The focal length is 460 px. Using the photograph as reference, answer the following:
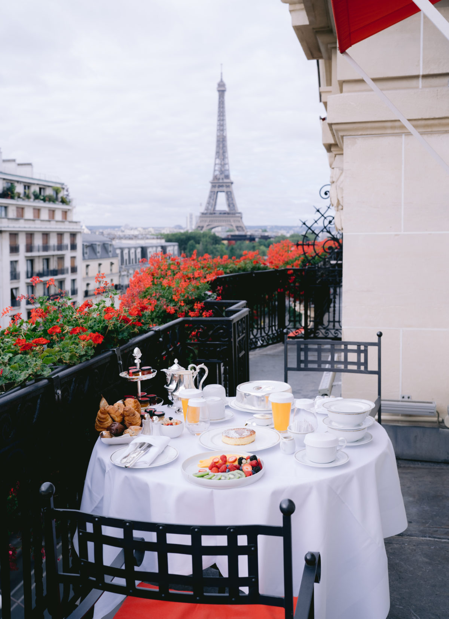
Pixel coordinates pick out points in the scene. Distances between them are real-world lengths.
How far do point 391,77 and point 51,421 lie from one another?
328 centimetres

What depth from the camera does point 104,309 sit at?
2.92 meters

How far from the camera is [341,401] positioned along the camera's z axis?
2285 millimetres

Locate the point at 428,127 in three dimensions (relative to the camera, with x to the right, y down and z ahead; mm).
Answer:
(1508, -1343, 3410)

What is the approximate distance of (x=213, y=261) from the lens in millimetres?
7504

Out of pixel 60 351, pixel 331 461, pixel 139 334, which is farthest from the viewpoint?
pixel 139 334

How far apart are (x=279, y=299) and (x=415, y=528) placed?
5322mm

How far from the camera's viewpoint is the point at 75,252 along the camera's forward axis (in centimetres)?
5709

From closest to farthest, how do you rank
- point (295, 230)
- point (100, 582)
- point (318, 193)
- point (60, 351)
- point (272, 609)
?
point (100, 582)
point (272, 609)
point (60, 351)
point (318, 193)
point (295, 230)

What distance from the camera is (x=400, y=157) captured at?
11.6 feet

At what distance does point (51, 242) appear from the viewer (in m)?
53.2

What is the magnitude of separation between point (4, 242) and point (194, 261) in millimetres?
45222

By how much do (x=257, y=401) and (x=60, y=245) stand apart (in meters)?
56.7

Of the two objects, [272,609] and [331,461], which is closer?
[272,609]

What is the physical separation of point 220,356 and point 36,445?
6.84ft

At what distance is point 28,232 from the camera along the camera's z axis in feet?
163

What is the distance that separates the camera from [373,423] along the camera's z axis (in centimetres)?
217

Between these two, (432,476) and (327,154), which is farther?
(327,154)

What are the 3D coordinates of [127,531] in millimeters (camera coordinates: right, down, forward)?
(-219, 503, 1047)

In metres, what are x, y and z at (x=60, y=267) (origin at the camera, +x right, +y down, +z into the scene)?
(-19.12, -4.91, 53.66)

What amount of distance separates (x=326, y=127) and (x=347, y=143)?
2366mm

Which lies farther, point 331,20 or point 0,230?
point 0,230

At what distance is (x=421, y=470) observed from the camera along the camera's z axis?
3516 mm
